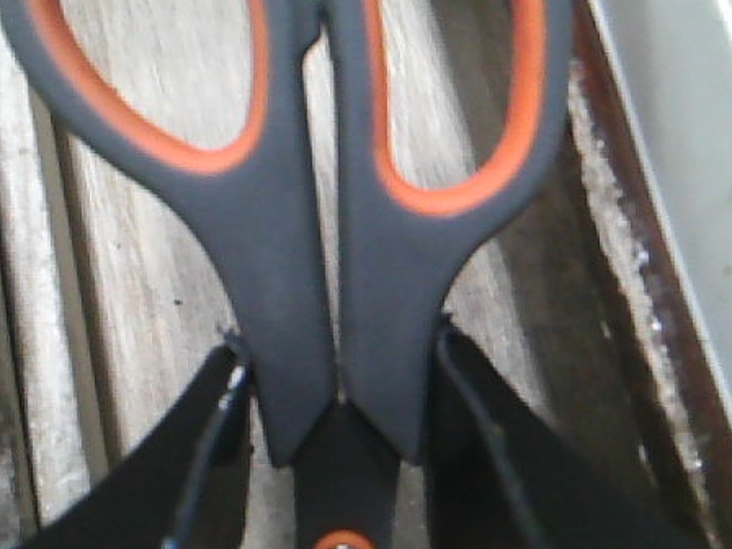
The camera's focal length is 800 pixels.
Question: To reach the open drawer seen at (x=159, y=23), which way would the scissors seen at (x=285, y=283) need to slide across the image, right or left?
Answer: Left.

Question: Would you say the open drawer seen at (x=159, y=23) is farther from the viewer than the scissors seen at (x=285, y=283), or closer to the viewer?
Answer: Farther.

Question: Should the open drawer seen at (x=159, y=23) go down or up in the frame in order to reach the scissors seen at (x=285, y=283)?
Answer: Down.

